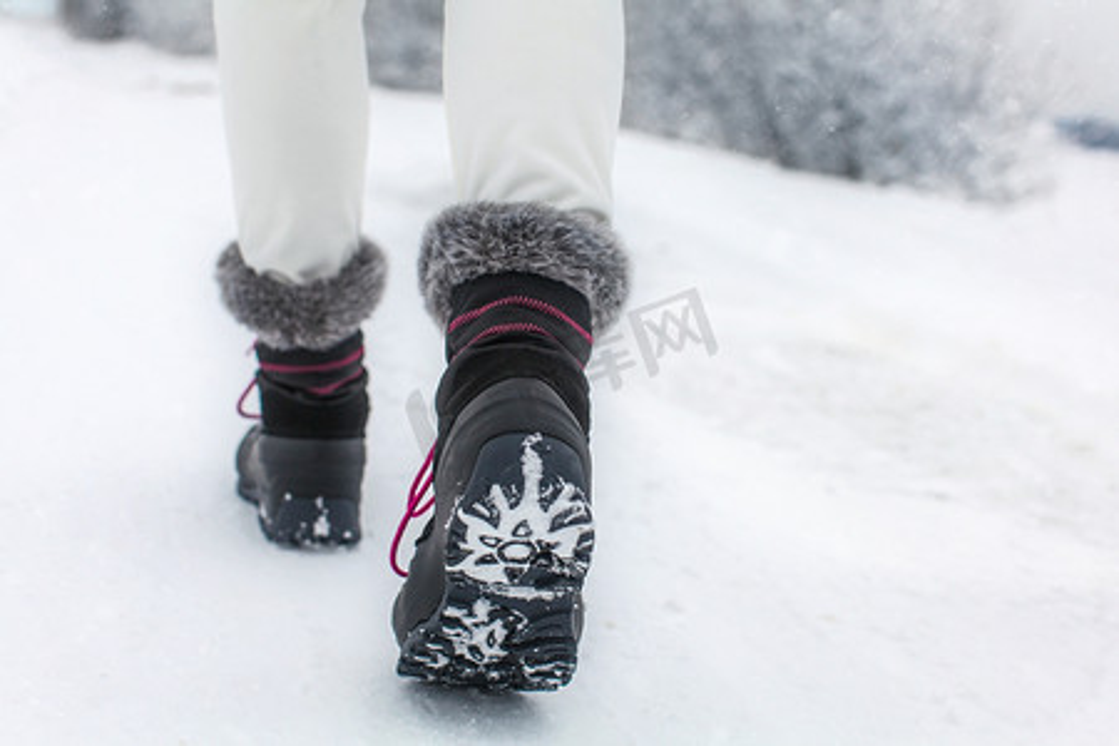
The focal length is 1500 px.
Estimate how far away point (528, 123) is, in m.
0.981
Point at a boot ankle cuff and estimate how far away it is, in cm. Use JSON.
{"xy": [523, 252], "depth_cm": 98.4}
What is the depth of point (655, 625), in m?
1.141
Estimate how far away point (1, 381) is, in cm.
147.2
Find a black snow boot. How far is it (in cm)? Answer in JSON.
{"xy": [508, 453], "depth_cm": 89.0}
